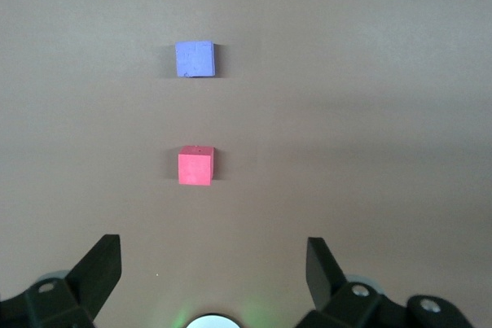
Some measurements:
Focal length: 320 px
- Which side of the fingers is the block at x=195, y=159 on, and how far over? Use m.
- Left: 0.060 metres.
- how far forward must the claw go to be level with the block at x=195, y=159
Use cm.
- 41.7 centimetres.
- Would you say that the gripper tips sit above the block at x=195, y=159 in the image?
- No.
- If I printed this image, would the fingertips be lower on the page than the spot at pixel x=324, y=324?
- No.
